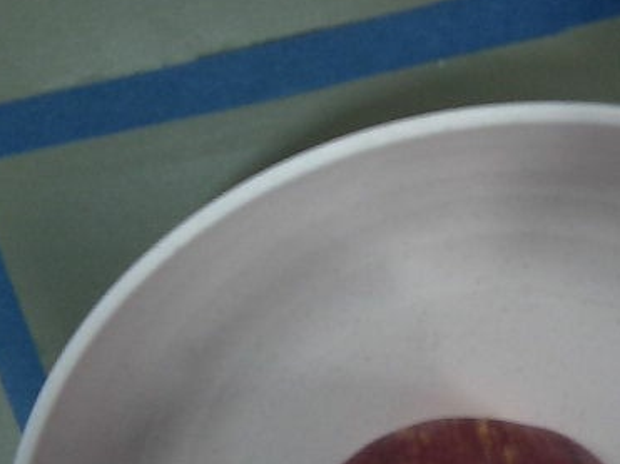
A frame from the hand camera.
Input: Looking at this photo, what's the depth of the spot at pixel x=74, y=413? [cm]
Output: 14.3cm
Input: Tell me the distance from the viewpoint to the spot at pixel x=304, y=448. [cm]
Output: 16.3cm
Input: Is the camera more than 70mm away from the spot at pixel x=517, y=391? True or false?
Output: true
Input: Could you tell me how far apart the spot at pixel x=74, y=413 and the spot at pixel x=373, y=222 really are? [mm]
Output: 64mm
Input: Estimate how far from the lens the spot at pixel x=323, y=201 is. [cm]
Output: 13.4cm
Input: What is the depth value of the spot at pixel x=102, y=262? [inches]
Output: 6.3in
